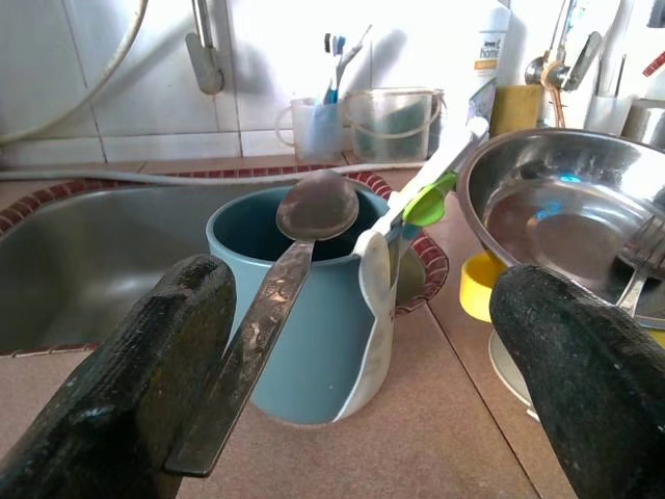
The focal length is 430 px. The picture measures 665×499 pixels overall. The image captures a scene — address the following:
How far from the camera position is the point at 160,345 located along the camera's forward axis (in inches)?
2.52

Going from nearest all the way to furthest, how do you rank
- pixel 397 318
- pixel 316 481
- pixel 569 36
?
pixel 316 481, pixel 397 318, pixel 569 36

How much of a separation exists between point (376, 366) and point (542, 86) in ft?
1.934

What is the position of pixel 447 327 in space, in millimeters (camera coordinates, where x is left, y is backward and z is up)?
(-71, -262, -50)

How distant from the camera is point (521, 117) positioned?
24.51 inches

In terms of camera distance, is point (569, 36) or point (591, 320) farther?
point (569, 36)

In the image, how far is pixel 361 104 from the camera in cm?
51.0

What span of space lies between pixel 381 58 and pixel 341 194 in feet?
1.529

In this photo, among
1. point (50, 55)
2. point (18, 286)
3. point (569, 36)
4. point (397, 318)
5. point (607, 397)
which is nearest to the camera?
point (607, 397)

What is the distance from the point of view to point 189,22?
0.528 meters

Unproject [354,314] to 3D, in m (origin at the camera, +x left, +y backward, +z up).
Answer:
(-0.008, -0.161, -0.026)

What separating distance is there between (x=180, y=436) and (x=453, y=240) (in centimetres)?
33.0

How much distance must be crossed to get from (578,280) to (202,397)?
192mm

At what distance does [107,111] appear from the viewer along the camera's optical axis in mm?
562

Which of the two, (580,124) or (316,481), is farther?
(580,124)

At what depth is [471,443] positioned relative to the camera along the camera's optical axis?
191 millimetres

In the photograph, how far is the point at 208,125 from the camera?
0.591m

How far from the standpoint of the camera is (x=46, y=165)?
0.574 metres

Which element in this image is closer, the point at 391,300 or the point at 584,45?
the point at 391,300

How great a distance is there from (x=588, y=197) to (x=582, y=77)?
42.2 cm

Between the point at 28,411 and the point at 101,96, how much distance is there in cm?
47.4

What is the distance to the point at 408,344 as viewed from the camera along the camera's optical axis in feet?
0.817

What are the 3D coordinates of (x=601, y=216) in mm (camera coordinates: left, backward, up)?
(-157, -242, 19)
